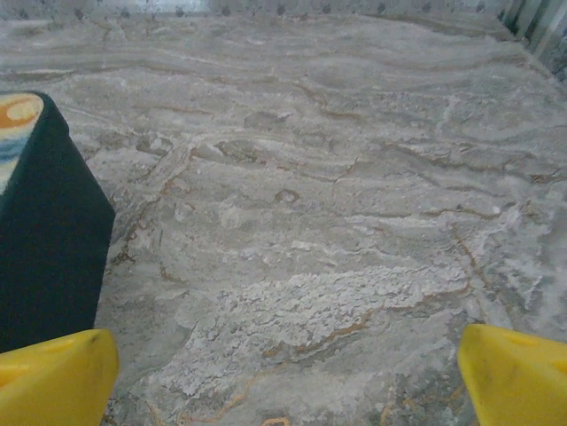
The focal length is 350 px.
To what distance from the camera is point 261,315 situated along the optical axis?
0.17 meters

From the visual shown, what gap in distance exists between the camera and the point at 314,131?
0.25 m

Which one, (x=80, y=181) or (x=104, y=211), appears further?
(x=104, y=211)

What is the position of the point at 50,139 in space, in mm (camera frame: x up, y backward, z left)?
(30, -139, 96)

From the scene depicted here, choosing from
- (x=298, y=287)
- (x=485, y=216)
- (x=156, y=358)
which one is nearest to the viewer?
(x=156, y=358)

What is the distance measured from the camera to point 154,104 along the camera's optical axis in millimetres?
274

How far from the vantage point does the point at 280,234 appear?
194 mm

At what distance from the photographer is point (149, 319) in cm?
16.4

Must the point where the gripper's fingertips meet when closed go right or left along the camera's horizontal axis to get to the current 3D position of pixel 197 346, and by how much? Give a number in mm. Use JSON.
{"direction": "left", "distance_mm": 41}

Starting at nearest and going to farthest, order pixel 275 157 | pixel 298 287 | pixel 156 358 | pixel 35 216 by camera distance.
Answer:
pixel 35 216 < pixel 156 358 < pixel 298 287 < pixel 275 157

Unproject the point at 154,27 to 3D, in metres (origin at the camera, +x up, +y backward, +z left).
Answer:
(0.195, -0.361, 0.137)

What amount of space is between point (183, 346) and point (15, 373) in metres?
0.09

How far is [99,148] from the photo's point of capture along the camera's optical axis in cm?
24.1

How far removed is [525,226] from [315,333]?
138 millimetres

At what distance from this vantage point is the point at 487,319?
16.3 cm

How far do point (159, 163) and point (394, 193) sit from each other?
154 millimetres

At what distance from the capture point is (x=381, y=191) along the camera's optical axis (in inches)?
8.43

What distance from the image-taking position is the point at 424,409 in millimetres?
139

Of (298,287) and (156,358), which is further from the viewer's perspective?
(298,287)

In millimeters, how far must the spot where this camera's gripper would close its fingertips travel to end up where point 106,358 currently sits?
48

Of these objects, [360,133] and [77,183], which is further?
[360,133]

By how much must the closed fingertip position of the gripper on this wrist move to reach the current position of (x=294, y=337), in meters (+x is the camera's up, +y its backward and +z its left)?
(-0.021, -0.065, -0.003)

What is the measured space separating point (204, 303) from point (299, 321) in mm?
47

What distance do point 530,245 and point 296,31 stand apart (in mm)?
290

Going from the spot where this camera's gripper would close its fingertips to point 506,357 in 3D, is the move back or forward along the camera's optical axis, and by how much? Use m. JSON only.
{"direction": "back", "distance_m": 0.018}

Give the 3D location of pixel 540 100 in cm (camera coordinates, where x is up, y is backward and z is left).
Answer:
(9.0, -27.4, -20.5)

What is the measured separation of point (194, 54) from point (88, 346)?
11.99 inches
